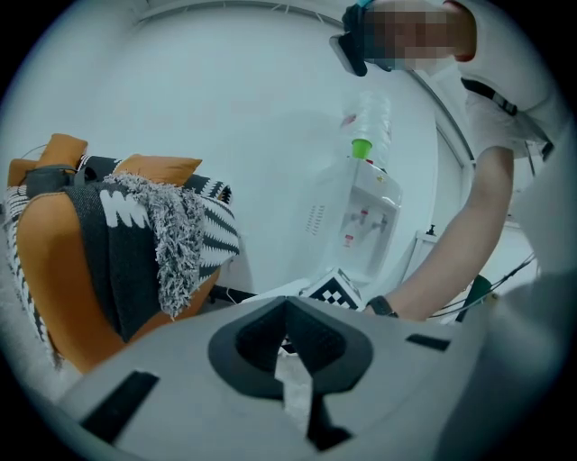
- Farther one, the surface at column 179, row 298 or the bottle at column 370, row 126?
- the bottle at column 370, row 126
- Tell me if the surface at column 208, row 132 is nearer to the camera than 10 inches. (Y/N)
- N
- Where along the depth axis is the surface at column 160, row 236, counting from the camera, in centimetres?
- approx. 13.0 centimetres
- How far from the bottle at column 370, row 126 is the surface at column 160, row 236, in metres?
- approx. 0.719 metres
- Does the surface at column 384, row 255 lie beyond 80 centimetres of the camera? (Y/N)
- N
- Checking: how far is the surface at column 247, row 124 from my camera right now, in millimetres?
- approx. 593 millimetres
